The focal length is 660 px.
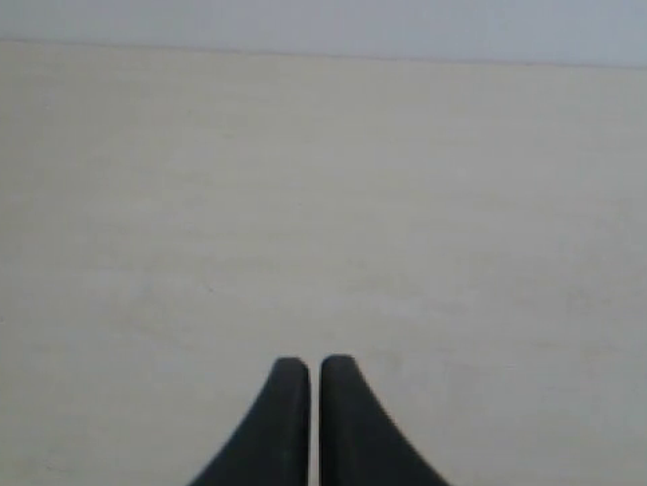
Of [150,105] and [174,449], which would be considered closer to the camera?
[174,449]

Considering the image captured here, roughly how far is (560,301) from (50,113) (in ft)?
1.42

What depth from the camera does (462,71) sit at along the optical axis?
25.02 inches

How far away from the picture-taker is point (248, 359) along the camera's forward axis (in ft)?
1.14

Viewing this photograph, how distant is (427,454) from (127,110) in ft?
1.31

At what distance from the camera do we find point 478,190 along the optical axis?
18.60 inches

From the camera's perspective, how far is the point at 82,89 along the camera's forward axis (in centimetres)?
59.9

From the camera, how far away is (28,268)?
15.89 inches

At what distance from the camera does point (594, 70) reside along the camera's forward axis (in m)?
0.64

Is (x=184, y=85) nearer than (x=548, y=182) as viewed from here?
No

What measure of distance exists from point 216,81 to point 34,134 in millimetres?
170

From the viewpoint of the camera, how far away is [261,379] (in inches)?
13.28

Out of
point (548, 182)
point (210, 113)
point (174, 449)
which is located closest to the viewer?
point (174, 449)

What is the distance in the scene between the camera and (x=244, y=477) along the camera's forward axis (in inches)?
3.09

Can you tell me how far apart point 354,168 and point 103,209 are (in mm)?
182

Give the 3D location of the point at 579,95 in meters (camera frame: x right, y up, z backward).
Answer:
(0.229, 0.132, -0.594)

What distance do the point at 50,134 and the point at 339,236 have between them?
0.27m

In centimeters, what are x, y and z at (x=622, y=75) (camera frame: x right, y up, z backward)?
(28.3, 15.9, -62.9)

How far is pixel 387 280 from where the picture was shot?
39.5cm

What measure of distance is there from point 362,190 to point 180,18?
31.4 cm

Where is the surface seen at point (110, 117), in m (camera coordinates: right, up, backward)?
(-0.180, 0.107, -0.558)

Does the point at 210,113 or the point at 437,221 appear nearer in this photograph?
the point at 437,221

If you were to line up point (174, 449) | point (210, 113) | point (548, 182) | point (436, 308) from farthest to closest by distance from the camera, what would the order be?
1. point (210, 113)
2. point (548, 182)
3. point (436, 308)
4. point (174, 449)
